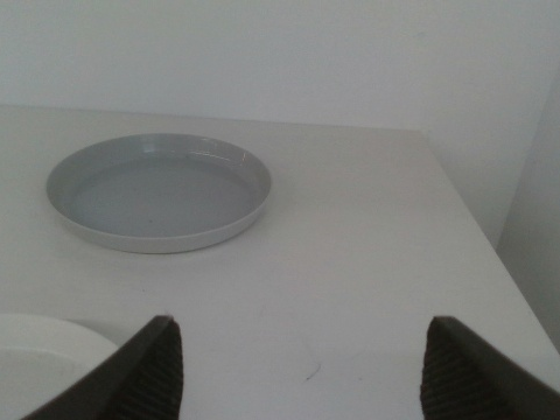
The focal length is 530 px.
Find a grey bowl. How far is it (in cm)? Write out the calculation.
Position in the image: (153, 193)
Edges: (47, 193), (267, 193)
Apparent size = 267 - 47 = 220 px
Physical size: about 18.6 cm
Distance = focal length * physical size / apparent size = 530 * 18.6 / 220 = 44.8 cm
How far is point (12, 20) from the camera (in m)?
0.571
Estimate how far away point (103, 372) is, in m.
0.089
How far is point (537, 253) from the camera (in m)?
0.634
